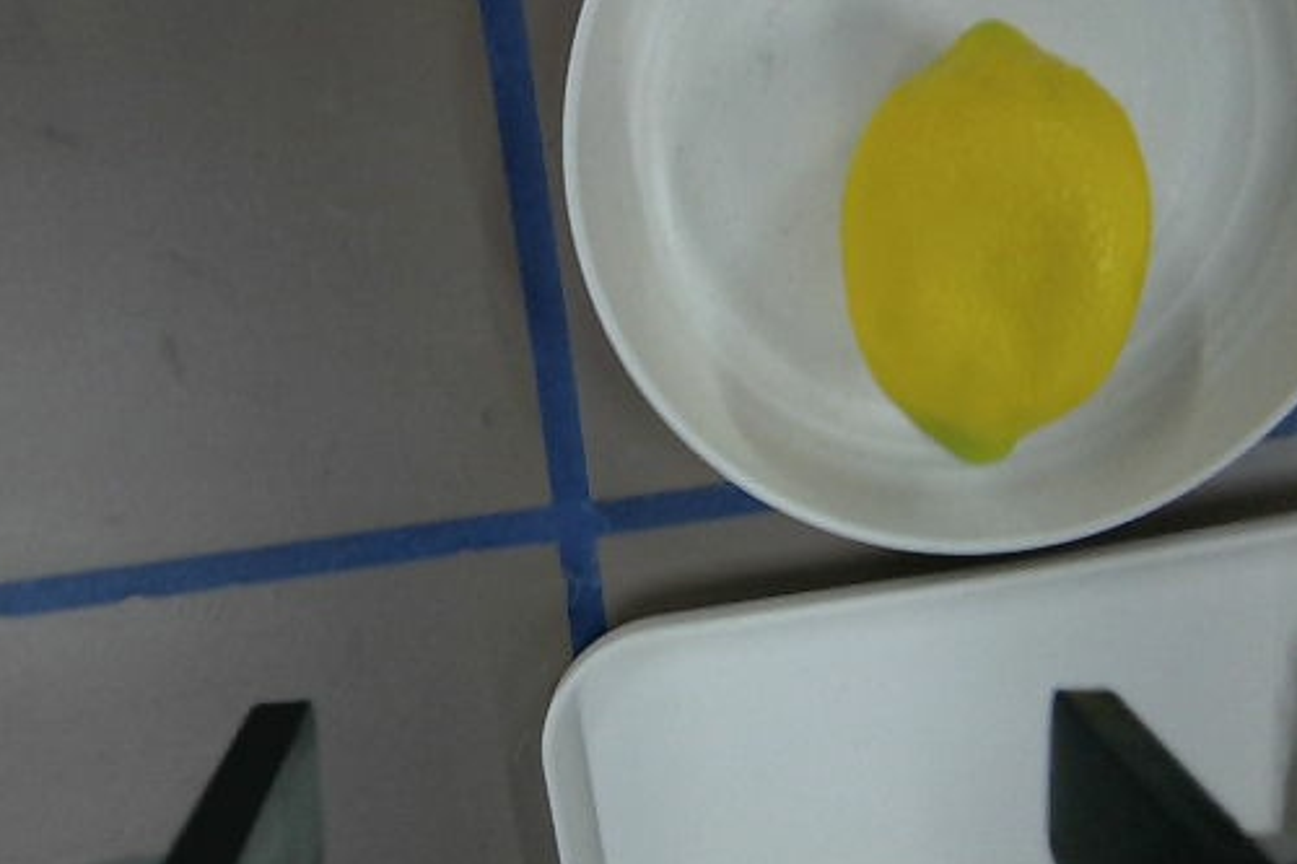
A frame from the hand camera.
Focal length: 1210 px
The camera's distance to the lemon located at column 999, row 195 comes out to 23.5 cm.
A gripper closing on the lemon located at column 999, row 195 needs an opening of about 7.2 cm.
